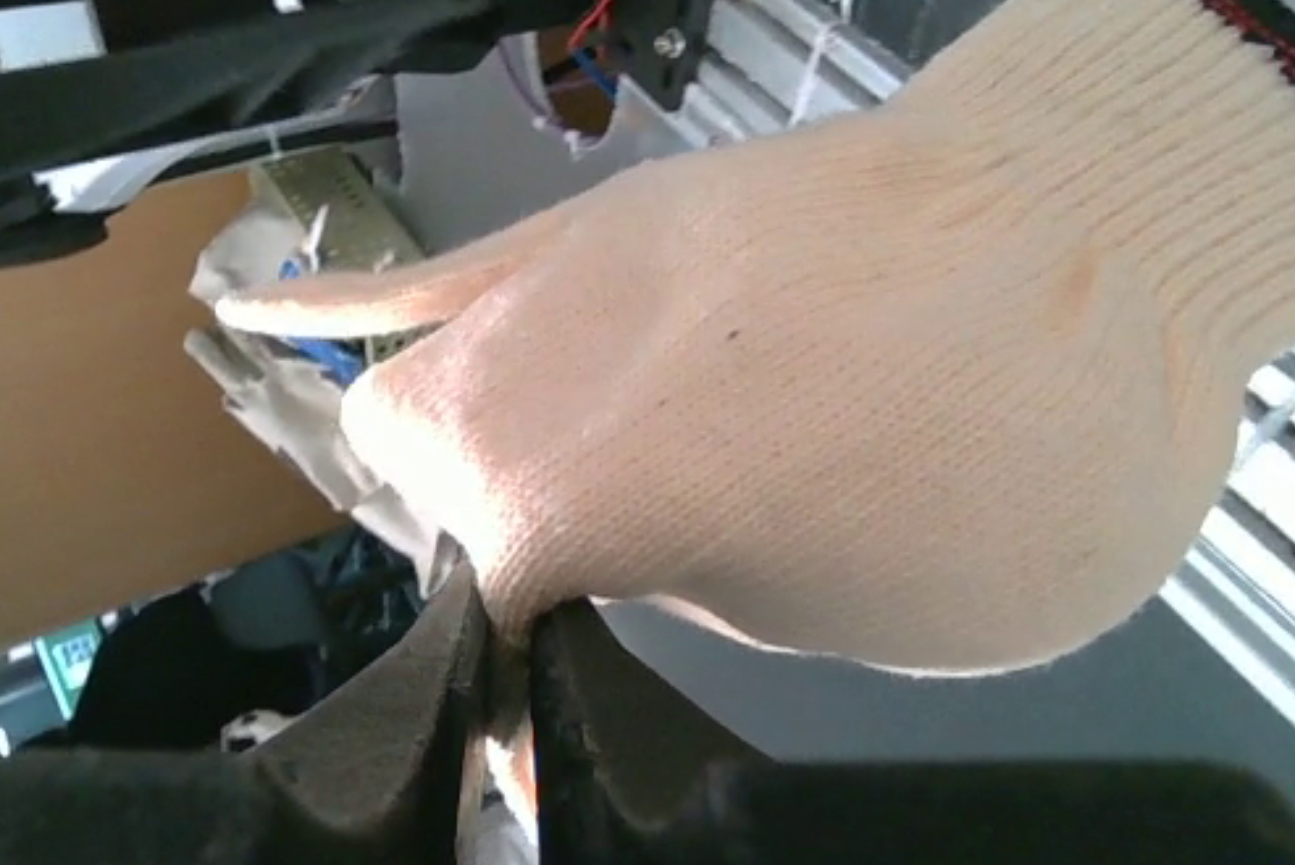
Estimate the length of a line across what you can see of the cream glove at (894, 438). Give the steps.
Real size ≈ 7.7 cm
Edges: (770, 141), (991, 669)
Size in pixels = √((991 - 770)² + (669 - 141)²) = 572 px
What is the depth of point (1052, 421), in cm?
12.3
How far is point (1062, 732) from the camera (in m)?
0.399
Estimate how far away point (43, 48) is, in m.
0.245
